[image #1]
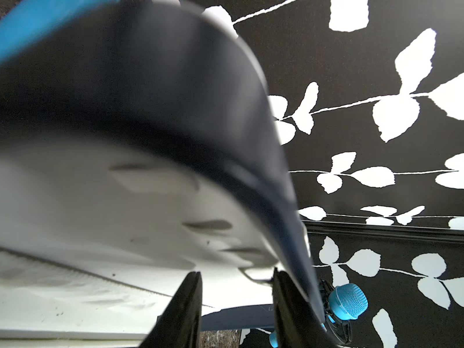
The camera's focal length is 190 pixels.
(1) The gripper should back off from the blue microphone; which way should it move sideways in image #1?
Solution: left
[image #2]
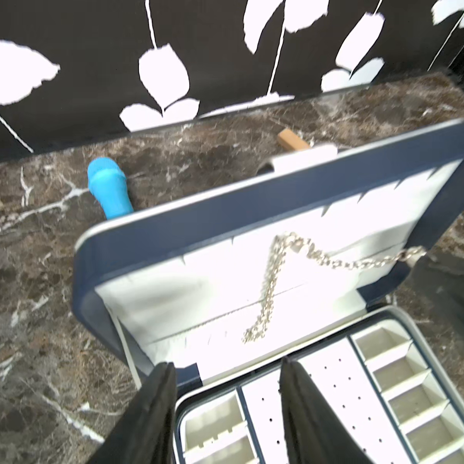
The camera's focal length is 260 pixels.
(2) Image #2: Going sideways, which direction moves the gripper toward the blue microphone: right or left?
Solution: left
